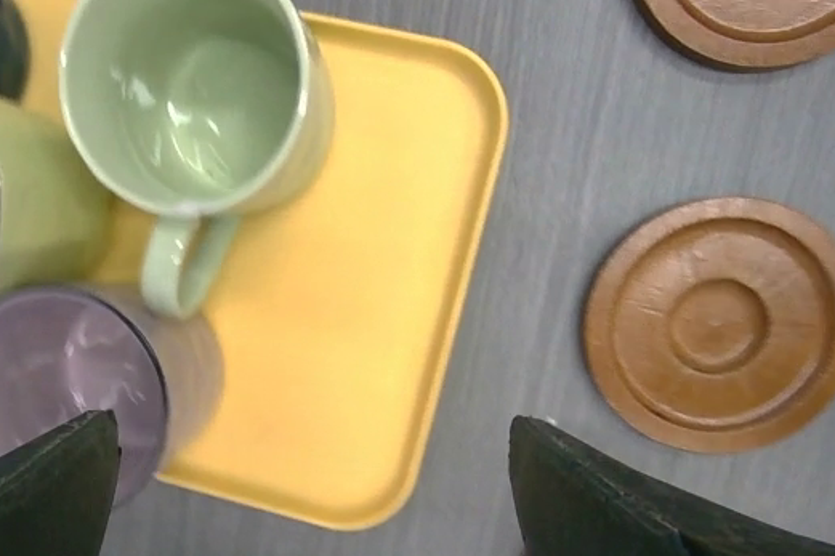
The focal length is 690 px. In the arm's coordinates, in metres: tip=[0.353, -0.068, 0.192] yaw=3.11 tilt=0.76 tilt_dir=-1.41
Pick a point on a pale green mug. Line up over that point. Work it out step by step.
Pale green mug: at (194, 74)
Going straight down, the gripper lands at: (385, 337)
Gap right in the picture ~ -0.086 m
Gap up in the picture ~ 0.117 m
Picture right, in the arm's axes = (cos(yaw), sin(yaw)) = (cos(3.11), sin(3.11)) = (-1.000, 0.032)
Picture up, in the arm's axes = (-sin(yaw), cos(yaw)) = (-0.032, -1.000)
Move = gap right * picture right + gap up * picture up = -0.086 * (-1.000, 0.032) + 0.117 * (-0.032, -1.000) = (0.082, -0.120) m
Goal = tip + move = (0.353, -0.068) + (0.082, -0.120) = (0.435, -0.188) m
Length of the move = sqrt(0.082**2 + (-0.120)**2) = 0.145 m
Lined up before the move (within 0.02 m)? 0.145 >= 0.02, so no
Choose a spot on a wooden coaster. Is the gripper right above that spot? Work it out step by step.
Wooden coaster: at (722, 319)
Going straight down, the gripper lands at: (385, 337)
Gap right in the picture ~ 0.144 m
Gap up in the picture ~ 0.011 m
Picture right, in the arm's axes = (cos(yaw), sin(yaw)) = (cos(3.11), sin(3.11)) = (-1.000, 0.032)
Picture up, in the arm's axes = (-sin(yaw), cos(yaw)) = (-0.032, -1.000)
Move = gap right * picture right + gap up * picture up = 0.144 * (-1.000, 0.032) + 0.011 * (-0.032, -1.000) = (-0.144, -0.006) m
Goal = tip + move = (0.353, -0.068) + (-0.144, -0.006) = (0.209, -0.074) m
Length of the move = sqrt((-0.144)**2 + (-0.006)**2) = 0.144 m
Lined up (within 0.02 m)? 0.144 >= 0.02, so no
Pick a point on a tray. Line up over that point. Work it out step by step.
Tray: at (340, 287)
Going straight down, the gripper lands at: (385, 337)
Gap right in the picture ~ -0.021 m
Gap up in the picture ~ 0.022 m
Picture right, in the arm's axes = (cos(yaw), sin(yaw)) = (cos(3.11), sin(3.11)) = (-1.000, 0.032)
Picture up, in the arm's axes = (-sin(yaw), cos(yaw)) = (-0.032, -1.000)
Move = gap right * picture right + gap up * picture up = -0.021 * (-1.000, 0.032) + 0.022 * (-0.032, -1.000) = (0.020, -0.023) m
Goal = tip + move = (0.353, -0.068) + (0.020, -0.023) = (0.373, -0.091) m
Length of the move = sqrt(0.020**2 + (-0.023)**2) = 0.030 m
Lined up before the move (within 0.02 m)? 0.030 >= 0.02, so no
